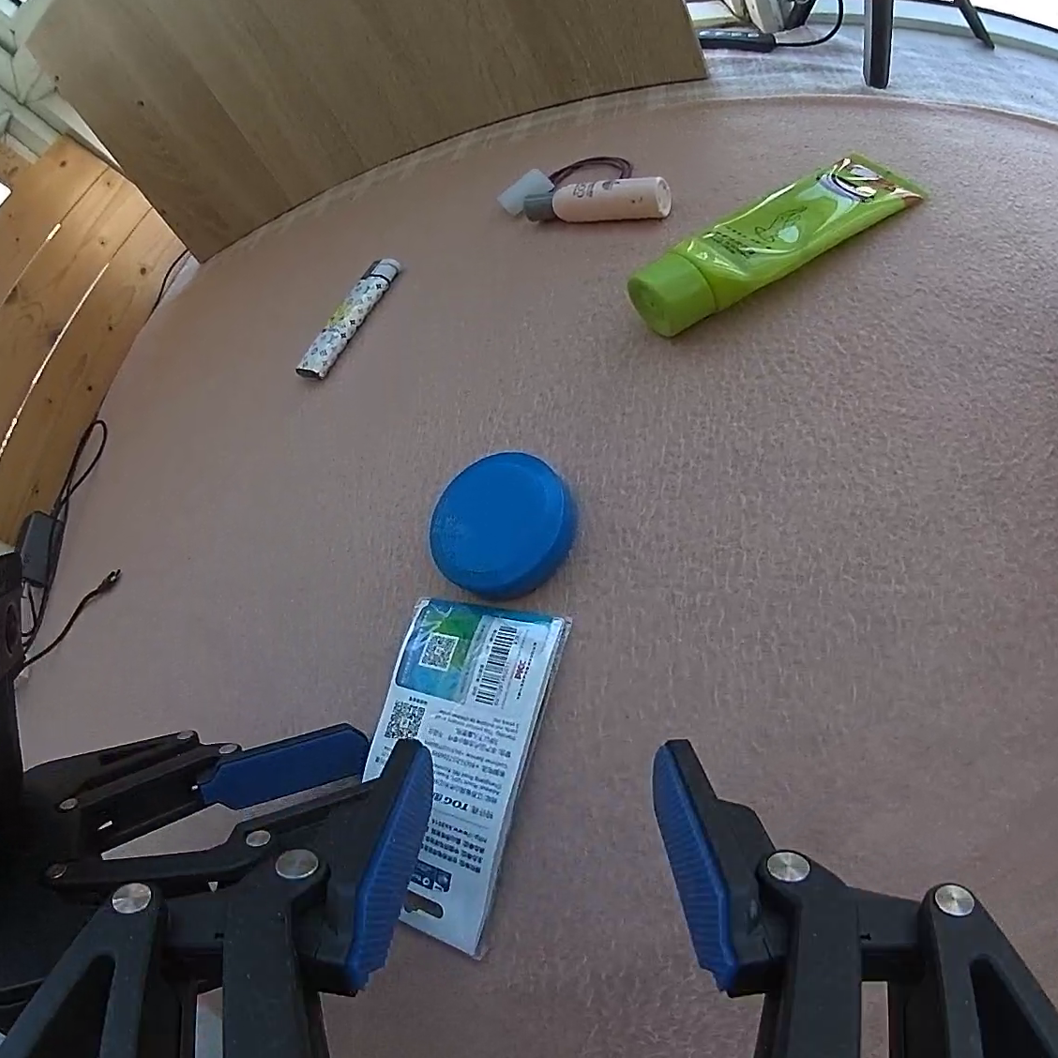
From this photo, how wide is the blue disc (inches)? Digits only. 1.9
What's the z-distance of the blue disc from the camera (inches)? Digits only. 7.2
